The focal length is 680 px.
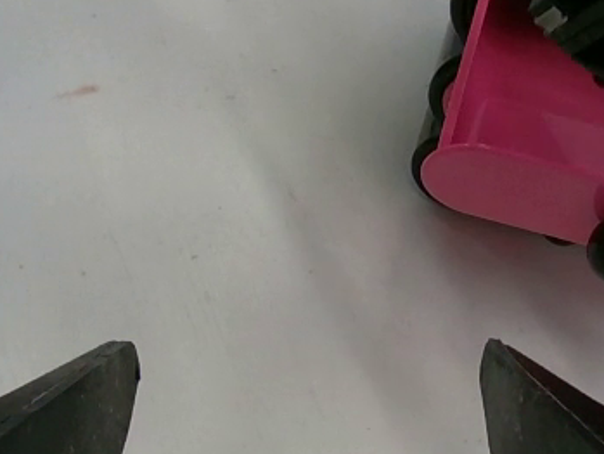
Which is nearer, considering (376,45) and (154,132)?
(154,132)

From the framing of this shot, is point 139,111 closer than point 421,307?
No

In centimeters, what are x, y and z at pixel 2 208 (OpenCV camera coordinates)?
(-18.8, -1.1, 43.8)

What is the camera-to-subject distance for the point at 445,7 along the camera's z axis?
59.0 centimetres

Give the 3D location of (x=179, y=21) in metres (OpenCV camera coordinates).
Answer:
(-0.098, -0.163, 0.562)

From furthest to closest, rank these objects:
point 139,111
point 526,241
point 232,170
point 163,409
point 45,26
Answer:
point 45,26 → point 139,111 → point 232,170 → point 526,241 → point 163,409

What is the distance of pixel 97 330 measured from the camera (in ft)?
1.267

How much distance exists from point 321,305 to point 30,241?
18.3 cm

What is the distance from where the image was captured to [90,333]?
38.5 cm

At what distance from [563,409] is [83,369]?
0.083 metres

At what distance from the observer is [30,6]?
565 millimetres

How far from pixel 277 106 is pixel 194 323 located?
0.188 metres

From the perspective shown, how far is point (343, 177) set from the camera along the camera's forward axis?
0.465 m

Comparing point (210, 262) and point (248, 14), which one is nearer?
point (210, 262)

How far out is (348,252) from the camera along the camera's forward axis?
0.427 metres

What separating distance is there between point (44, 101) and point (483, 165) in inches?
13.55

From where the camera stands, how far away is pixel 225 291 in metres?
0.405

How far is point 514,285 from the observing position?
416mm

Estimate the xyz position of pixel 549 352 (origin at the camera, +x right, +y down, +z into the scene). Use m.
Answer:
(0.146, 0.074, 0.387)

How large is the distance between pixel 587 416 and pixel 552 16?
14.4 centimetres

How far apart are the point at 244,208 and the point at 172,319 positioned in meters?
0.092

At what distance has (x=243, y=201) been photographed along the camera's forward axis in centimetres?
44.8

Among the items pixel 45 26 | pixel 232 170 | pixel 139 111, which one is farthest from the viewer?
pixel 45 26
